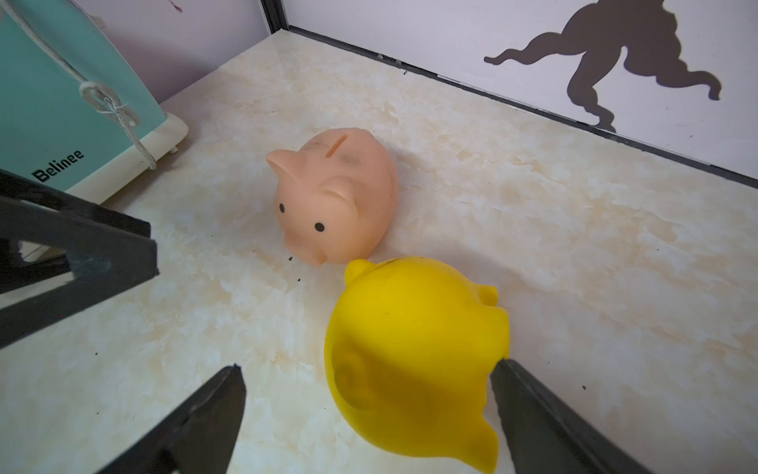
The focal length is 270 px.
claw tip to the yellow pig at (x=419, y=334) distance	1.6 inches
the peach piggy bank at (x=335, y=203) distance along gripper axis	4.6 inches
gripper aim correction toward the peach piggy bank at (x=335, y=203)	left: 1.0 inches and up: 0.7 inches
